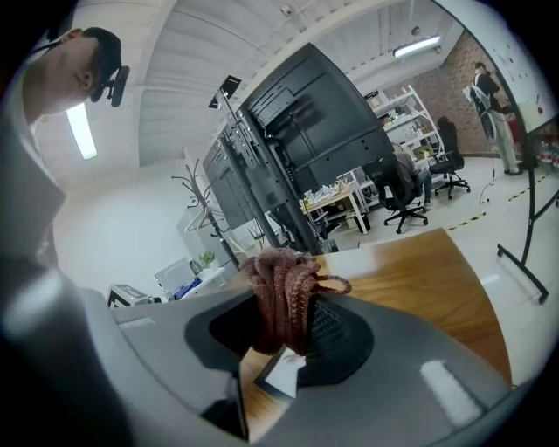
the cloth @ (284,289) depth value (centimeters) = 8.4
which nearer pixel (288,334) or pixel (363,160) = pixel (288,334)
camera-to-pixel (322,160) distance (centimeters) = 50.1
pixel (179,257) depth (centimeters) = 163.8
viewer distance to pixel (318,219) (centimeters) = 149.6
